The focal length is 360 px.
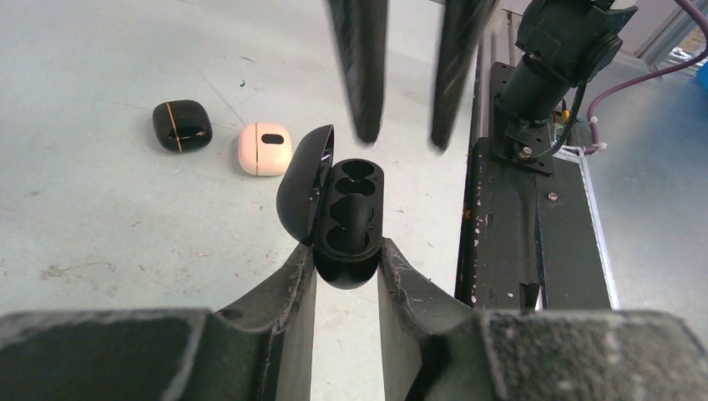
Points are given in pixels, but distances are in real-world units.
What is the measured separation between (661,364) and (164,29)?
50.2 cm

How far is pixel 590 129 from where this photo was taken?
1.464 ft

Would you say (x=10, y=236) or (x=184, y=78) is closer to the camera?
(x=10, y=236)

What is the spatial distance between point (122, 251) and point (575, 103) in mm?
449

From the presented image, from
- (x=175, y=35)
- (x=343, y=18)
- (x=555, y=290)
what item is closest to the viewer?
(x=343, y=18)

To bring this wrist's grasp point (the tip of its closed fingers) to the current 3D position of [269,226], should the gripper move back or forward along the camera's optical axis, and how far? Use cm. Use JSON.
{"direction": "forward", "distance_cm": 13.3}

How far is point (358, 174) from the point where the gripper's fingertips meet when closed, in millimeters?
31

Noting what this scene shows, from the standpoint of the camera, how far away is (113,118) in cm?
31.7

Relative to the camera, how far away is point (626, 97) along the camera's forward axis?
52.9 cm

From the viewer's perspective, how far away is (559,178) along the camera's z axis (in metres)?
0.381

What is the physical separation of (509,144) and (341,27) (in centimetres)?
35.6

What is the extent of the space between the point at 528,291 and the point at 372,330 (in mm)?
136

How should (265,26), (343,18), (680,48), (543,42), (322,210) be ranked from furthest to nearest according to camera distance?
(680,48) → (265,26) → (543,42) → (322,210) → (343,18)

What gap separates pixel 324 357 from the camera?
23.2cm

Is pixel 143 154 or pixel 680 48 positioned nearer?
pixel 143 154

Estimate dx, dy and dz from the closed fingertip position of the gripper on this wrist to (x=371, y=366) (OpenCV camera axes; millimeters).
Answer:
(13, 90, 85)

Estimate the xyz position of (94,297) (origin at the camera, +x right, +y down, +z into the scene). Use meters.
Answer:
(-0.167, 0.061, 0.226)

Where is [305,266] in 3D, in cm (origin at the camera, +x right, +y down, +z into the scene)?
(-1.5, 2.0, 10.9)

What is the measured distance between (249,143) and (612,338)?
0.297 meters

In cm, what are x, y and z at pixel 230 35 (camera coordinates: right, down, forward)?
(-15.2, -20.0, 43.0)

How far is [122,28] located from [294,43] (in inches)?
7.49

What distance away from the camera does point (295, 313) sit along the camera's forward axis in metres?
0.076

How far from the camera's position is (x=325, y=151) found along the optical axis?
0.478ft

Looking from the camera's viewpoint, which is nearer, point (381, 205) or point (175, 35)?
point (381, 205)

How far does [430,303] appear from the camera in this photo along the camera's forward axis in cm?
8.0

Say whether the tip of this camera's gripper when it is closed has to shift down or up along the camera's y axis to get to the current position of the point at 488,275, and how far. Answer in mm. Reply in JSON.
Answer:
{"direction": "down", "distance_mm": 43}

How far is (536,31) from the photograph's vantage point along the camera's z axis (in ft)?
1.135
